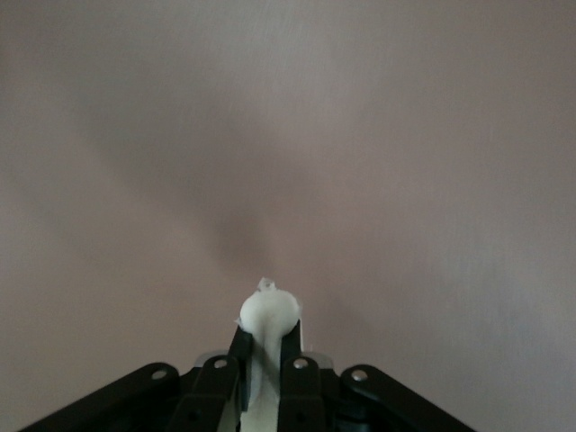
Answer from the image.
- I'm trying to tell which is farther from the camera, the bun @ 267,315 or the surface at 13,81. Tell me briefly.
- The more distant is the surface at 13,81.
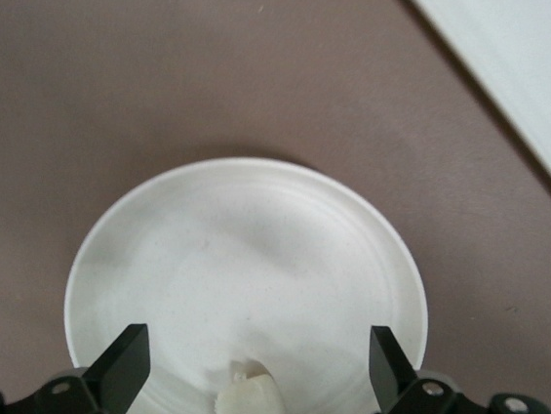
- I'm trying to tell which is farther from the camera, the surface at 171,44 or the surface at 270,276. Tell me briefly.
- The more distant is the surface at 270,276.
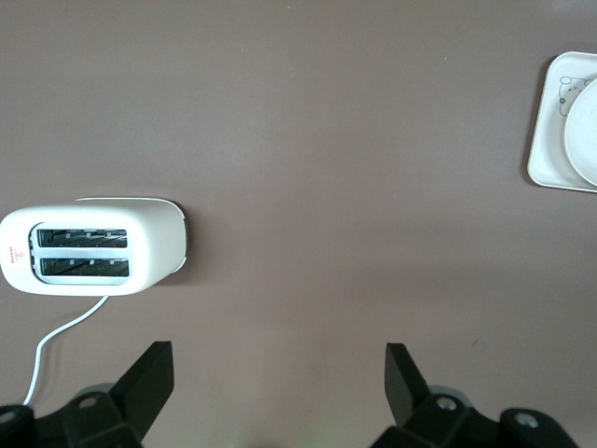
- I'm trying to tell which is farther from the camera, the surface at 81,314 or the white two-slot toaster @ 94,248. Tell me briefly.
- The more distant is the surface at 81,314.
